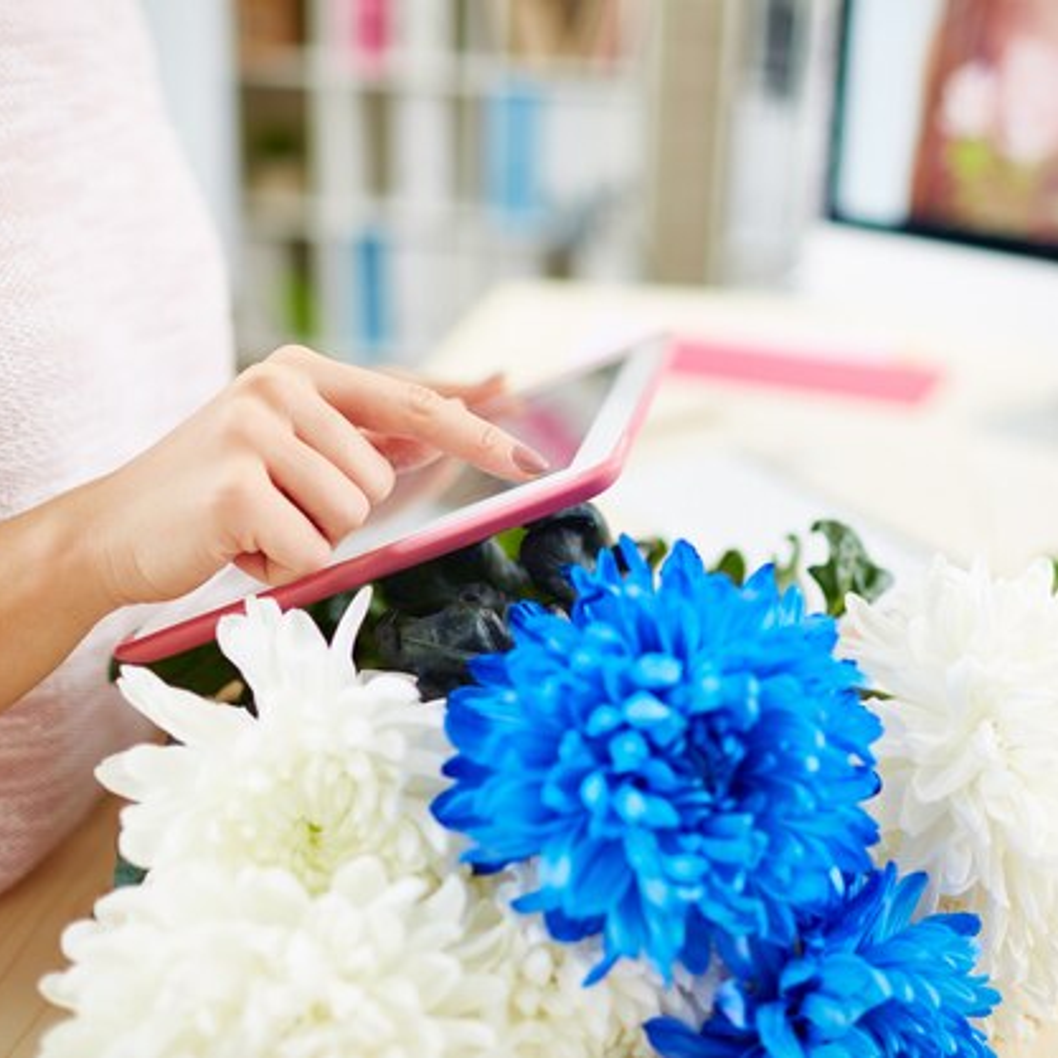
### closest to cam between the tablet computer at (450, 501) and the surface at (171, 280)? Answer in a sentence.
When the tablet computer at (450, 501) and the surface at (171, 280) are compared by distance to the camera, the closer is the tablet computer at (450, 501).

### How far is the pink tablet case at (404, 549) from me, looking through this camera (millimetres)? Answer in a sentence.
The z-distance from the camera to the pink tablet case at (404, 549) is 625 mm.

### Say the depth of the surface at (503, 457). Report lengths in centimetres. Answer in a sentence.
In camera coordinates, the surface at (503, 457) has a depth of 65.3 cm.

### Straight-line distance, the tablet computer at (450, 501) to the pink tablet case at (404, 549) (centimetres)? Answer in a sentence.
The direct distance between the tablet computer at (450, 501) and the pink tablet case at (404, 549) works out to 5.7 cm.

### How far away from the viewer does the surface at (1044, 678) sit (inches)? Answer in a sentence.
The distance between the lens and the surface at (1044, 678) is 24.0 in.

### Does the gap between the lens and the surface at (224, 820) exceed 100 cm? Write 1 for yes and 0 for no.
0

